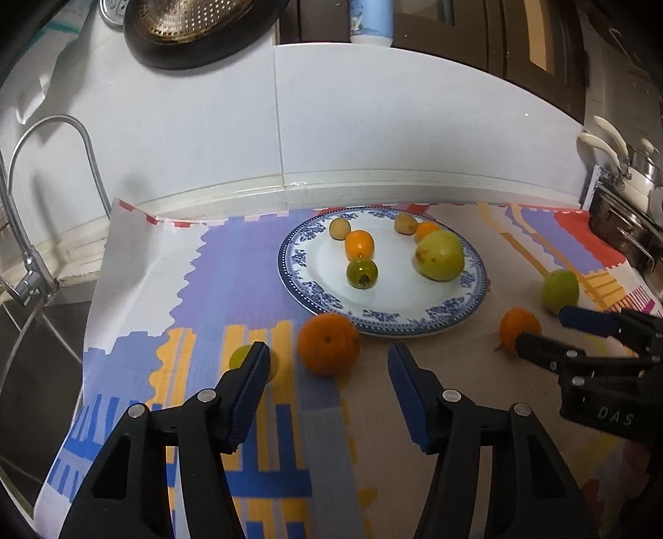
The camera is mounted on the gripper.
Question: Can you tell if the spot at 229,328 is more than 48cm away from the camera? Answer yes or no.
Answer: No.

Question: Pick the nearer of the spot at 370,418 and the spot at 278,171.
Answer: The spot at 370,418.

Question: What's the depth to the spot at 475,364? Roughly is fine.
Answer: 17cm.

